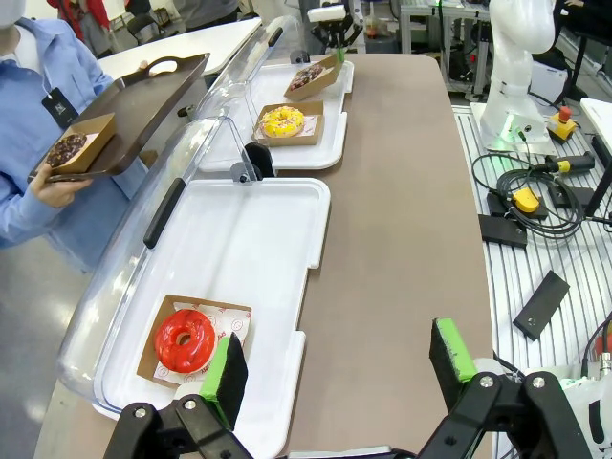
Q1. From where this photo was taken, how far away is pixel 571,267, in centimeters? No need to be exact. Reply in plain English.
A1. Close to 64 centimeters.

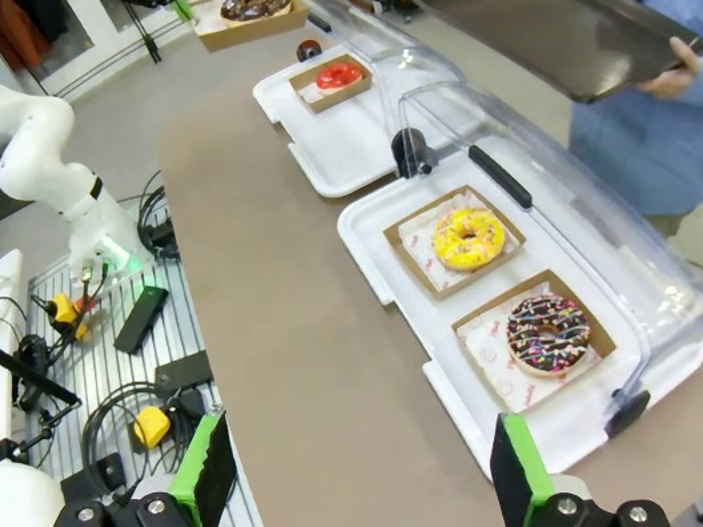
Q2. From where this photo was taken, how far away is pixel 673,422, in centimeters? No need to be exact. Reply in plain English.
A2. Close to 43 centimeters.

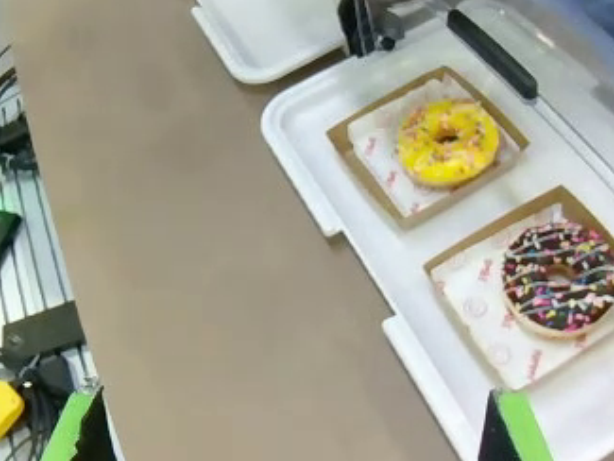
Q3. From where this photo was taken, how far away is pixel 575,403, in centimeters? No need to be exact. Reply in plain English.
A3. Close to 48 centimeters.

